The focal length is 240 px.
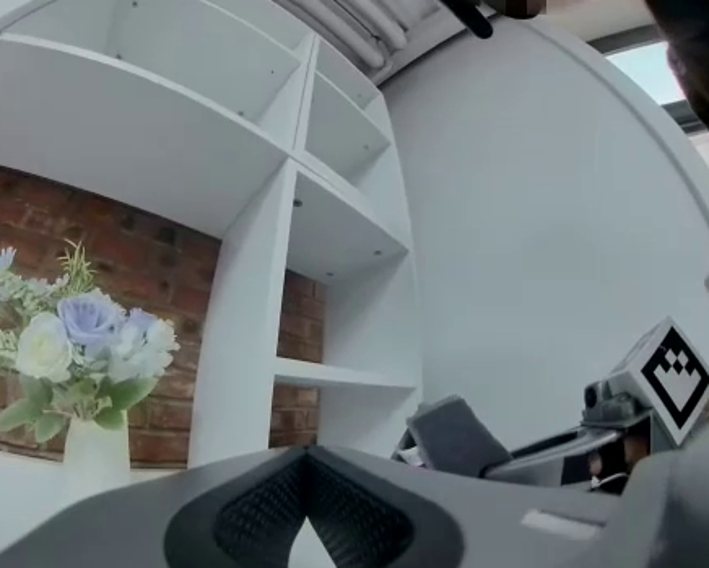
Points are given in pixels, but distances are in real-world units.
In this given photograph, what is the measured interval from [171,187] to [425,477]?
0.44 meters

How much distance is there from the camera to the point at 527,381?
0.53m

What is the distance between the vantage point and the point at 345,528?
63 mm

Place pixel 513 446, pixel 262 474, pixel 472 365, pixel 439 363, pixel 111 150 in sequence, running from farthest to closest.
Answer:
pixel 439 363, pixel 472 365, pixel 513 446, pixel 111 150, pixel 262 474

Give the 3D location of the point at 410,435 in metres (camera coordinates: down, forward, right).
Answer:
(0.123, 0.180, 0.051)

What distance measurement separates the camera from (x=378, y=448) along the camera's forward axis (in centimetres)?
35.7

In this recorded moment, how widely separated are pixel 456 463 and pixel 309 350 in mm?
502

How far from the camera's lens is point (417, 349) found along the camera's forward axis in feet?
1.27

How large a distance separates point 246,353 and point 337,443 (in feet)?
1.06

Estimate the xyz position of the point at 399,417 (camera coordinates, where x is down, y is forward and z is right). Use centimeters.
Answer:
(20.9, 35.6, 7.7)

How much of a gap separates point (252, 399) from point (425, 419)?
0.14m

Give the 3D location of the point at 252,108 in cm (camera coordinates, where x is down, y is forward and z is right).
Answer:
(-41.6, 49.2, -21.4)

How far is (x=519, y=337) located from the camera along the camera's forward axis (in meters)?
0.58

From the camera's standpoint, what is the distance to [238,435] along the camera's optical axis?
0.18 metres

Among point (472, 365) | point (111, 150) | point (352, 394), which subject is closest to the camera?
point (111, 150)

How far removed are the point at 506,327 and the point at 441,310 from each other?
0.20 metres

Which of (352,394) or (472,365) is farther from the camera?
(472,365)

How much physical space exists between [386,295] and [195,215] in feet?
1.22

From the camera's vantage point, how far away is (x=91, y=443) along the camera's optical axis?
113mm

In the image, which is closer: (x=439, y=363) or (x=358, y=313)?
(x=358, y=313)

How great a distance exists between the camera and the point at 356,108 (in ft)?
1.74

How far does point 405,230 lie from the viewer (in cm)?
50.6
